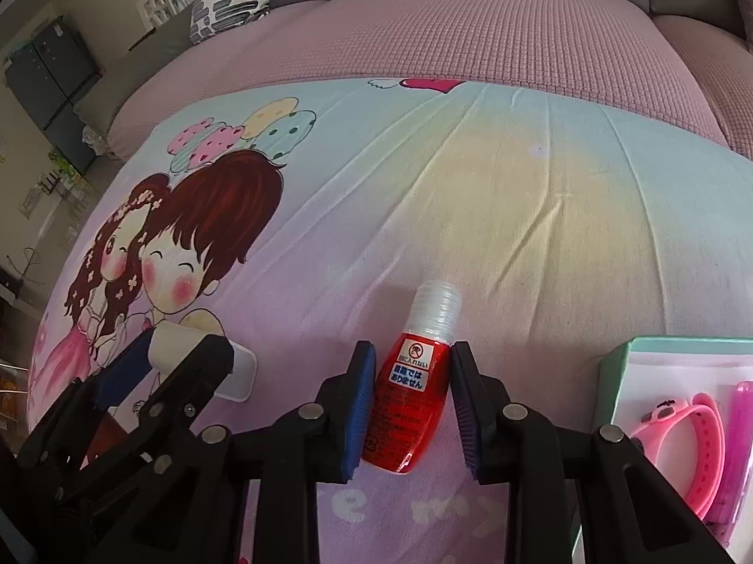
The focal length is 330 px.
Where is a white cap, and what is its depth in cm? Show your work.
Location: (435, 306)
Opposite edges: (412, 303), (458, 316)
Size in the image = √((458 - 412)² + (316 - 303)²) = 48 px
True size ≈ 1.8 cm
Depth = focal length · true size / size in the image = 330 · 1.8 / 48 = 12.4 cm
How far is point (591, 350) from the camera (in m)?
0.117
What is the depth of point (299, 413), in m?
0.077
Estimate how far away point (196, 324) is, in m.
0.166
